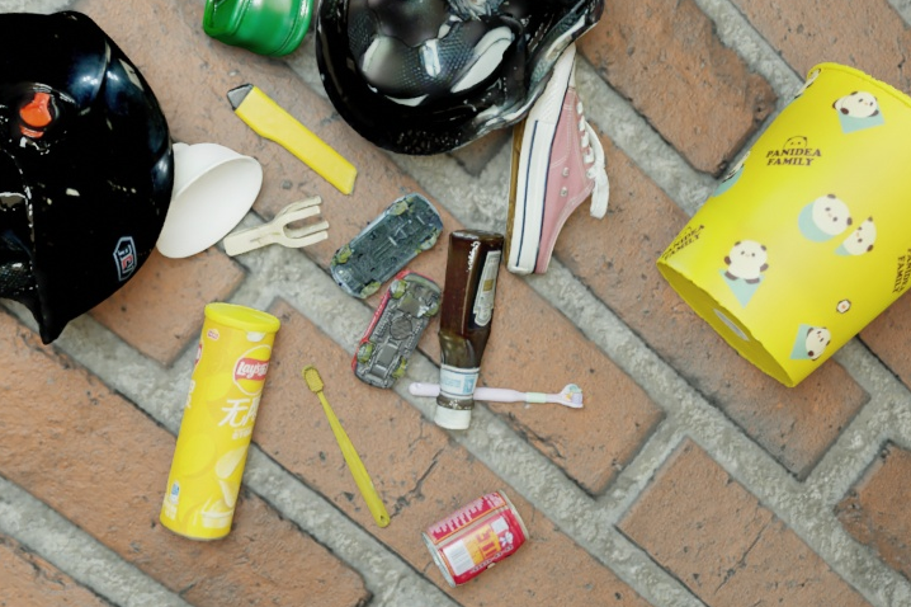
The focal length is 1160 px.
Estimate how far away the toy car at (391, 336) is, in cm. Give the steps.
Edges: (425, 277), (368, 383)
Physical size parallel to the image plane ≈ 11.9 cm
Size in the image = sqrt((425 - 368)^2 + (383 - 277)^2) = 120 px
Depth = focal length * physical size / size in the image = 1160 * 11.9 / 120 = 115.0 cm
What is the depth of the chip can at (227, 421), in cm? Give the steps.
Edges: (245, 306), (188, 537)
Physical size parallel to the image plane ≈ 22.4 cm
Size in the image = sqrt((245 - 188)^2 + (537 - 306)^2) = 238 px
Depth = focal length * physical size / size in the image = 1160 * 22.4 / 238 = 109.2 cm
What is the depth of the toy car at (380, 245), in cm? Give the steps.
Edges: (341, 286), (434, 206)
Physical size parallel to the image plane ≈ 11.9 cm
Size in the image = sqrt((434 - 341)^2 + (286 - 206)^2) = 123 px
Depth = focal length * physical size / size in the image = 1160 * 11.9 / 123 = 112.2 cm
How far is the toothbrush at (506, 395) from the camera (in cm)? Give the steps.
Edges: (410, 383), (583, 396)
Physical size parallel to the image plane ≈ 17.9 cm
Size in the image = sqrt((583 - 410)^2 + (396 - 383)^2) = 173 px
Depth = focal length * physical size / size in the image = 1160 * 17.9 / 173 = 120.0 cm
